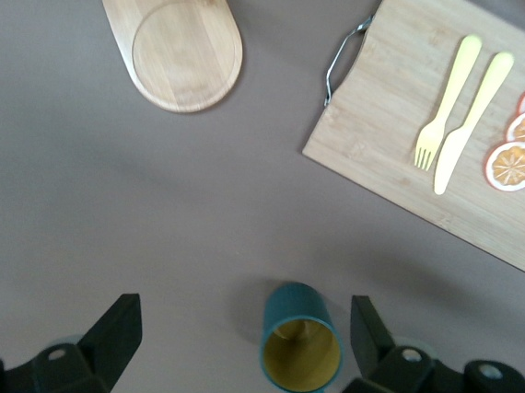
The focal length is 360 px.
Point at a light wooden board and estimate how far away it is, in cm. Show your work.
Position in the image: (364, 135)
Edge pixels: (424, 217), (523, 32)
Size in the image = sqrt((523 - 424)^2 + (217 - 32)^2) = 210 px
Physical size ≈ 23.9 cm
Depth = focal length * physical size / size in the image = 360 * 23.9 / 210 = 41.0 cm
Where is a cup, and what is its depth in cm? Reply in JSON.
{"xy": [288, 335], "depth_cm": 43.9}
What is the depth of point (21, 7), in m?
0.42
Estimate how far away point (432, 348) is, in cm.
44.2
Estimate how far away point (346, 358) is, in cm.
44.6
